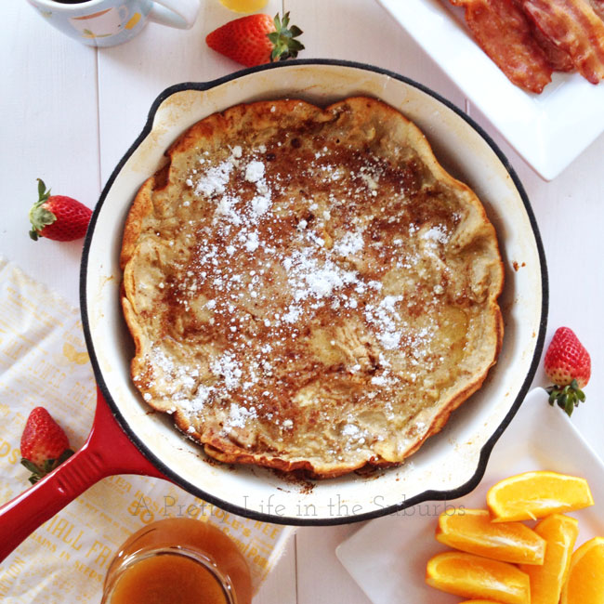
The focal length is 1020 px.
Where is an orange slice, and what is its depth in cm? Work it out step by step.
Location: (490, 536)
Edge pixels: (439, 522), (544, 551)
Size in pixels = √((544 − 439)² + (551 − 522)²) = 109 px
Real size ≈ 6.6 cm
Distance = focal length × real size ÷ size in pixels = 1020 × 6.6 ÷ 109 = 61.8 cm
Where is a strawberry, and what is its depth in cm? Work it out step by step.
Location: (256, 39)
Edge pixels: (205, 41), (300, 42)
Size in pixels = √((300 − 205)² + (42 − 41)²) = 95 px
Real size ≈ 5.7 cm
Distance = focal length × real size ÷ size in pixels = 1020 × 5.7 ÷ 95 = 61.2 cm
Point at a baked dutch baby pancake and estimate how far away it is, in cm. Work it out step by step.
Location: (310, 287)
Edge pixels: (143, 184), (475, 390)
Size in pixels = √((475 − 143)² + (390 − 184)²) = 391 px
Real size ≈ 22.9 cm
Distance = focal length × real size ÷ size in pixels = 1020 × 22.9 ÷ 391 = 59.7 cm
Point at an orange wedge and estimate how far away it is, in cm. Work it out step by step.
Location: (537, 496)
Edge pixels: (487, 502), (589, 490)
Size in pixels = √((589 − 487)² + (502 − 490)²) = 103 px
Real size ≈ 6.2 cm
Distance = focal length × real size ÷ size in pixels = 1020 × 6.2 ÷ 103 = 61.4 cm
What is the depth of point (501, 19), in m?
0.621
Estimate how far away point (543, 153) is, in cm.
59.9
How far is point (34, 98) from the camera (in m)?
0.636
